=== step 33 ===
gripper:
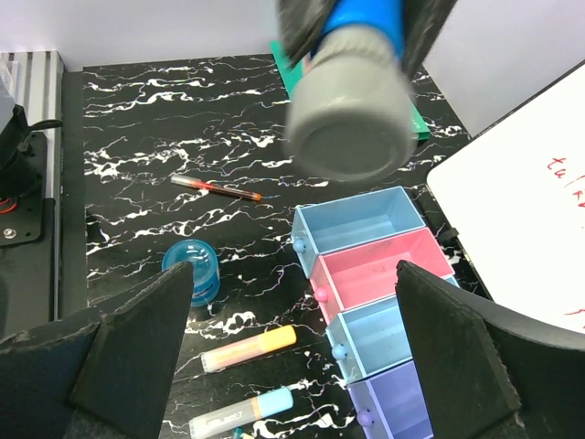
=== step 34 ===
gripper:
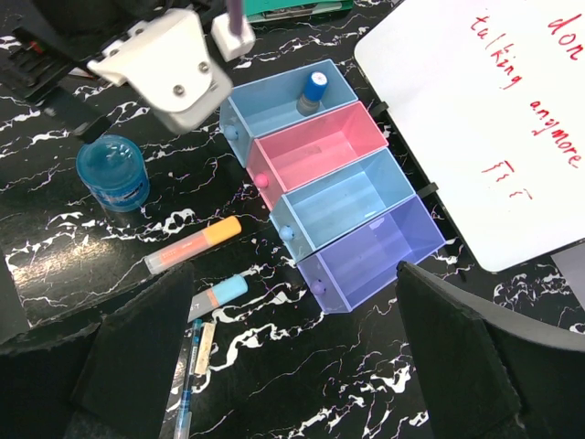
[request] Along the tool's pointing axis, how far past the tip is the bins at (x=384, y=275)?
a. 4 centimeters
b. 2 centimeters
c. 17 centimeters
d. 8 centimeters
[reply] c
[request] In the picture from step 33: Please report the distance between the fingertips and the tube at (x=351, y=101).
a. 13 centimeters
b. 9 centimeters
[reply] b
